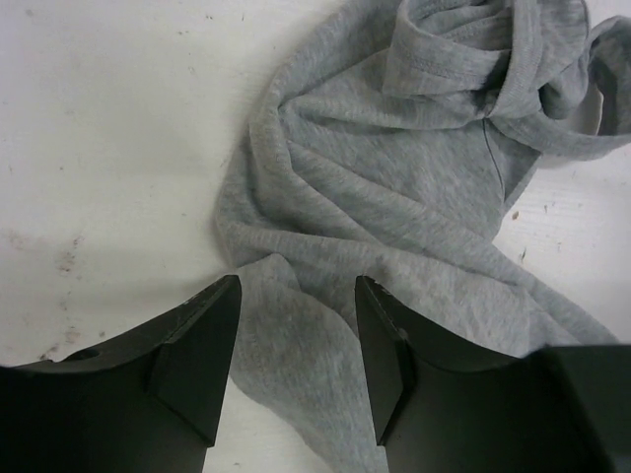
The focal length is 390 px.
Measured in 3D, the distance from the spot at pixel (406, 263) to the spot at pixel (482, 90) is 86mm.
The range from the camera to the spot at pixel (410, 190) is 204mm.
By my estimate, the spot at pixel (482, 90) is 172mm from the camera.
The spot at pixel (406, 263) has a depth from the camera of 169mm.
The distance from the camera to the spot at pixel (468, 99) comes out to 173mm.
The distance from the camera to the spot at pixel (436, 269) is 180mm.
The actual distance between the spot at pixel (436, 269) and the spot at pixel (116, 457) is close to 151mm.
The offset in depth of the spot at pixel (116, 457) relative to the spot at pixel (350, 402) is -108mm.
